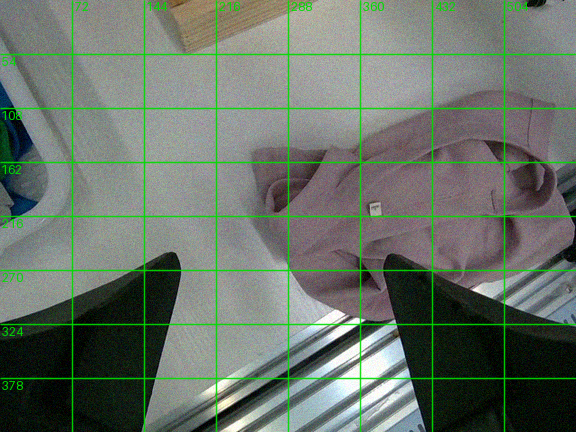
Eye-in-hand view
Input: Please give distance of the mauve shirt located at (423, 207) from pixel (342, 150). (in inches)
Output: 3.8 inches.
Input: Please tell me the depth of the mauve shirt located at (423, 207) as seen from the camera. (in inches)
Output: 13.3 inches.
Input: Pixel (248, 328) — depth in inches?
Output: 13.4 inches.
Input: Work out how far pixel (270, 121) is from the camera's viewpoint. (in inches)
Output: 14.5 inches.
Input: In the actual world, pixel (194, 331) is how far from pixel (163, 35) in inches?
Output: 12.1 inches.
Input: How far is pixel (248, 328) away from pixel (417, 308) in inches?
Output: 9.8 inches.
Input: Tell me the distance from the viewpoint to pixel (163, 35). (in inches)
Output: 14.5 inches.
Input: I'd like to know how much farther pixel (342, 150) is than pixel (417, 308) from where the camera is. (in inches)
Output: 9.0 inches.
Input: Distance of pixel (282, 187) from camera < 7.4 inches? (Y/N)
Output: N.
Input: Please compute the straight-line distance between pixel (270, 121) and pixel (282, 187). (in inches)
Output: 3.1 inches.
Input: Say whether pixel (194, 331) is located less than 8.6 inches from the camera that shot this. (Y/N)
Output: N.
